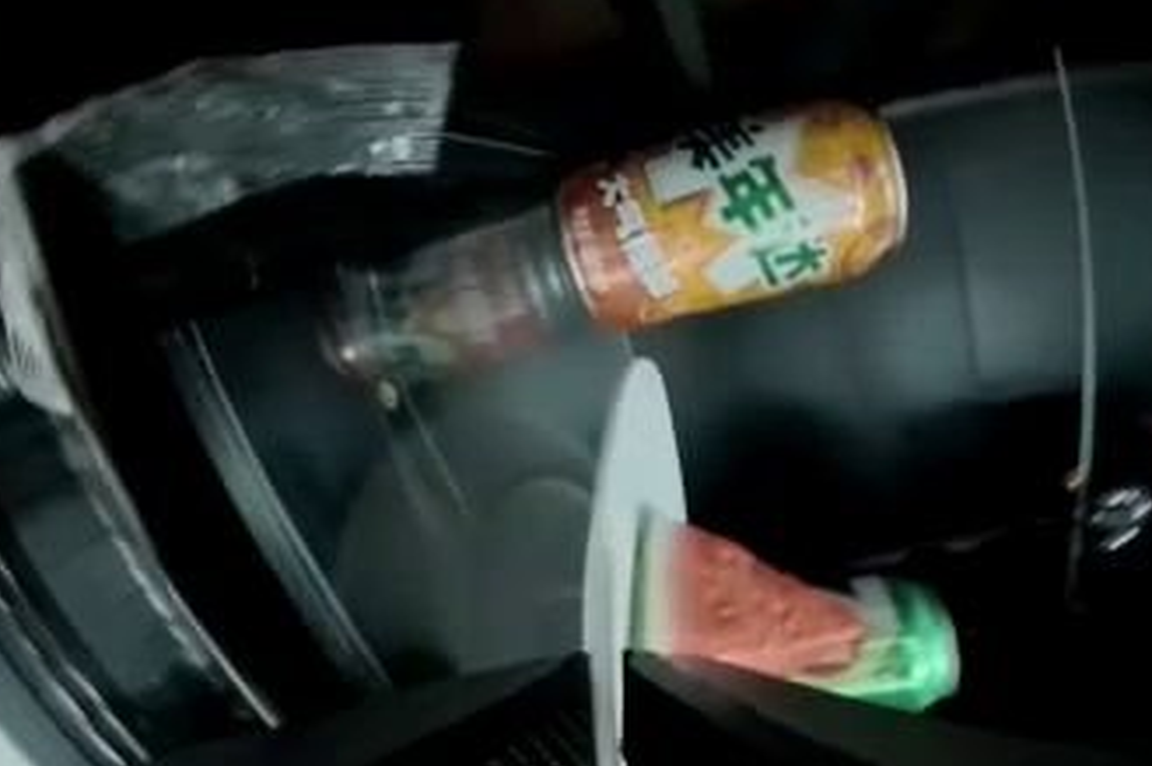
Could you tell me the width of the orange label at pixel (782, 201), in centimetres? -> 5.8 cm
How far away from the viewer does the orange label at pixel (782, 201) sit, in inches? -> 6.1 in
